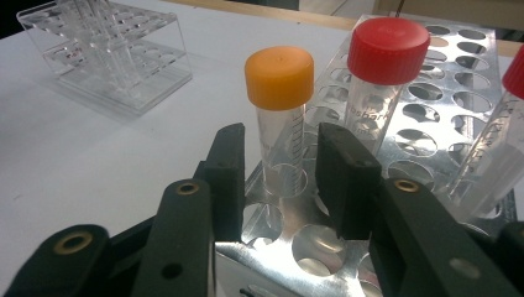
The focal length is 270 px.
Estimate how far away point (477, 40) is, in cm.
19.8
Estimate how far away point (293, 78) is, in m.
0.075
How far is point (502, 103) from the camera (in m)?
0.078
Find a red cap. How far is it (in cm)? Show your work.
Position in the image: (389, 40)
Edge pixels: (351, 44), (424, 57)
Apparent size = √((424 − 351)² + (57 − 44)²) = 74 px
Actual size ≈ 2.0 cm
Distance from the camera = focal length × actual size ÷ apparent size = 270 × 2.0 ÷ 74 = 7.3 cm
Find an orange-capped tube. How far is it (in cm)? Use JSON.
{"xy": [278, 66], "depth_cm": 7.7}
